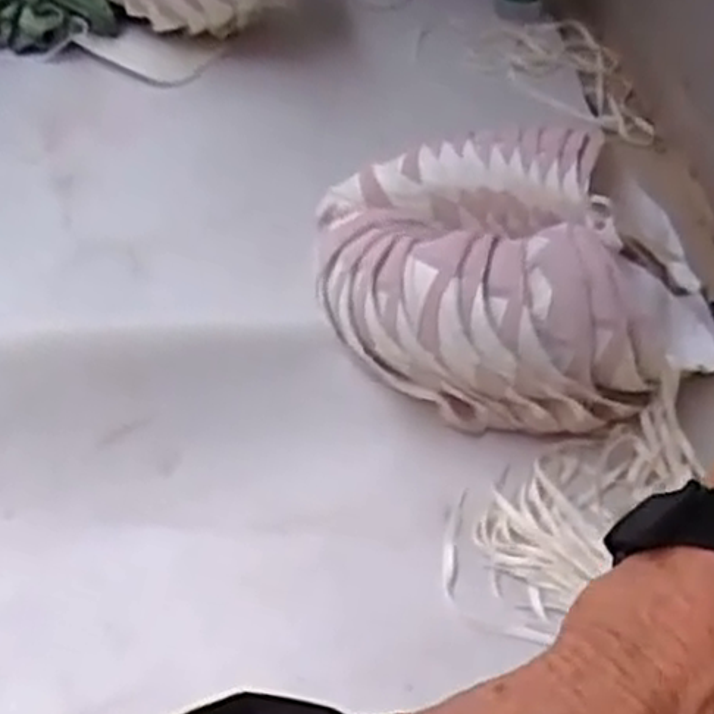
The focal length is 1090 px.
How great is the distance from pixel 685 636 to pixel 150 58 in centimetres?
140.2

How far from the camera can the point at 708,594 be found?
248 millimetres

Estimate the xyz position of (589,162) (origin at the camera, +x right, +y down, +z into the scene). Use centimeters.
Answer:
(24.0, -19.8, 110.1)

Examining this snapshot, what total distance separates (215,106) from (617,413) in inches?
31.36

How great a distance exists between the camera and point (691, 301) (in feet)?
3.611

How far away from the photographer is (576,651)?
0.255 meters

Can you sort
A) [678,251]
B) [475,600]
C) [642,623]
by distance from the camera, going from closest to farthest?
[642,623] < [475,600] < [678,251]

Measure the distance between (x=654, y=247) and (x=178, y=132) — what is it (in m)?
0.700

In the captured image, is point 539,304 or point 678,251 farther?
point 678,251

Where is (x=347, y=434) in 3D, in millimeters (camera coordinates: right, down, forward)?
(-5, 71, 997)

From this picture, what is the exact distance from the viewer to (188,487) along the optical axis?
3.109 feet

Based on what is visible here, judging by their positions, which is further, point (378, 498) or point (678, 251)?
point (678, 251)

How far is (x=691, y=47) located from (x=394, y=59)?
1.380ft

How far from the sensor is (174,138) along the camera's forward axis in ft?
4.951

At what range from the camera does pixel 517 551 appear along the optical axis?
904 mm

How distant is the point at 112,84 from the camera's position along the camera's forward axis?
4.910 ft

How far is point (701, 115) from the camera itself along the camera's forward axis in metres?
1.380

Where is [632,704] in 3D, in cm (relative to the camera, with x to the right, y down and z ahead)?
(6.2, 7.9, 23.7)

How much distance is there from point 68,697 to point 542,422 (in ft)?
1.443

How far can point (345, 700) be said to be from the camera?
2.763 feet

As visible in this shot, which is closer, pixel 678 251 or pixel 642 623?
pixel 642 623

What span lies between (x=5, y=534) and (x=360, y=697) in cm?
31.4

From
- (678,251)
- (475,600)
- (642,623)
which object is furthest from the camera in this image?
(678,251)
